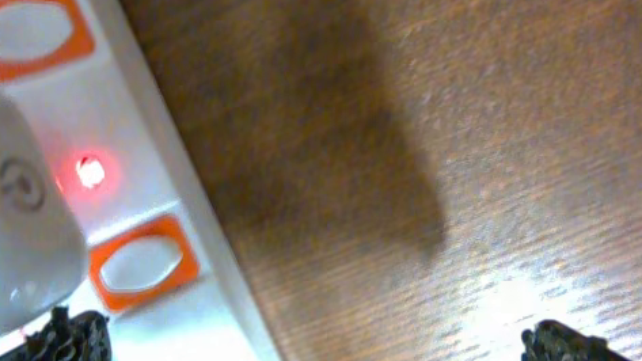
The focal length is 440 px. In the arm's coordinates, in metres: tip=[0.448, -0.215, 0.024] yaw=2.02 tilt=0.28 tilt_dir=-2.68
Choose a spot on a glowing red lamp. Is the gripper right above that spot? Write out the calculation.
Glowing red lamp: at (92, 171)
Where the gripper would land: (323, 283)
Offset right in the image ≈ -0.049 m
Offset up in the image ≈ 0.036 m
Image right, in the arm's axes = (cos(yaw), sin(yaw)) = (cos(2.02), sin(2.02)) = (-0.434, 0.901)
Image up, in the arm's axes = (-sin(yaw), cos(yaw)) = (-0.901, -0.434)
Move = offset right × image right + offset up × image up = -0.049 × (-0.434, 0.901) + 0.036 × (-0.901, -0.434) = (-0.011, -0.060) m
Goal = tip + move = (0.448, -0.215) + (-0.011, -0.060) = (0.437, -0.275) m
Length of the move = √((-0.011)² + (-0.060)²) = 0.061 m
Lined up (within 0.02 m)? 0.061 ≥ 0.02, so no
